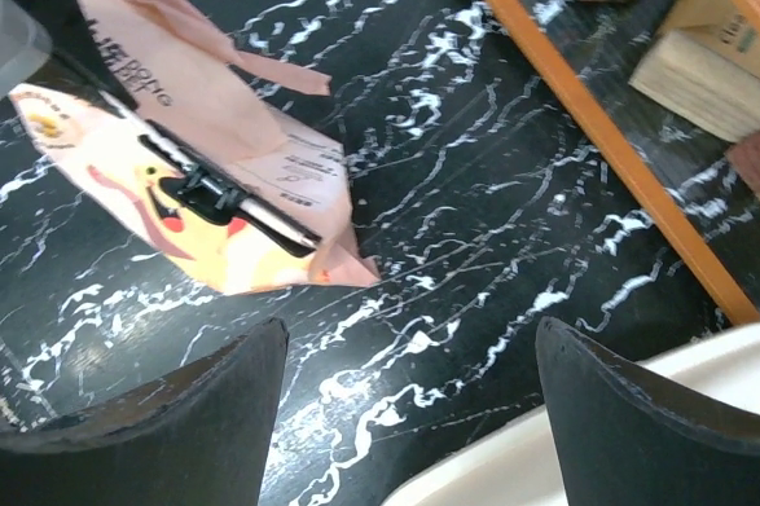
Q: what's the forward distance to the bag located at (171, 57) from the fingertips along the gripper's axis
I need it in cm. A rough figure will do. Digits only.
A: 19
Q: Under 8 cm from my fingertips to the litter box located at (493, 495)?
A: No
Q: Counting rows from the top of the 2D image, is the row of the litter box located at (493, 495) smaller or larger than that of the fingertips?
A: Larger
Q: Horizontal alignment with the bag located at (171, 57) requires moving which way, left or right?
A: left
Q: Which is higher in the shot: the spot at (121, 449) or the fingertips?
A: The fingertips
